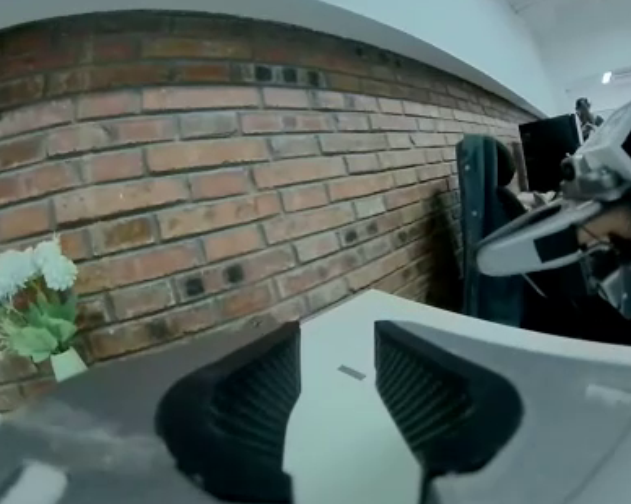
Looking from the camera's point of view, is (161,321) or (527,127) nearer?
(161,321)

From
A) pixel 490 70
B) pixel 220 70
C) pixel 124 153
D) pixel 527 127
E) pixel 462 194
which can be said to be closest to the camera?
pixel 124 153

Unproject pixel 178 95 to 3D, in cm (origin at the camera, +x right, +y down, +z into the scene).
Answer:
(-26.8, -28.1, 37.1)

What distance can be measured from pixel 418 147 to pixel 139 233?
800mm

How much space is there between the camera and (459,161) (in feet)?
1.894

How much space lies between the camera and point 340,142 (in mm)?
563

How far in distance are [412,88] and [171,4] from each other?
759 millimetres

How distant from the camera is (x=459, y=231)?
88.1 cm

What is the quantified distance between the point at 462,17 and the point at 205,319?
1.387m

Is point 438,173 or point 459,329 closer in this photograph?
point 459,329

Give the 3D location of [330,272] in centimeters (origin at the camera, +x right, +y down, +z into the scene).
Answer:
(3.6, 4.9, 58.4)

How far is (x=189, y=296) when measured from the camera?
0.433m

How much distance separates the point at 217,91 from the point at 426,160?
679 millimetres

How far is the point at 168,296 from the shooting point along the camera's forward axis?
414 mm

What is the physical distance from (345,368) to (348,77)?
0.684m

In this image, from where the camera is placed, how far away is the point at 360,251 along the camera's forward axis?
623mm

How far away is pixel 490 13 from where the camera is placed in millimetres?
828

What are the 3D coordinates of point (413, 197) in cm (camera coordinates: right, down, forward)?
(31.0, -16.4, 72.0)

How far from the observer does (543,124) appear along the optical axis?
1017 millimetres

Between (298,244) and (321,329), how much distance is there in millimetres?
182

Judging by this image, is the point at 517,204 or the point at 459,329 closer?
the point at 459,329

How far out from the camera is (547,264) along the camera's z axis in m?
0.139

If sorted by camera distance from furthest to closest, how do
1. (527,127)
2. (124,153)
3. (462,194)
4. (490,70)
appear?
(527,127) > (490,70) > (462,194) > (124,153)
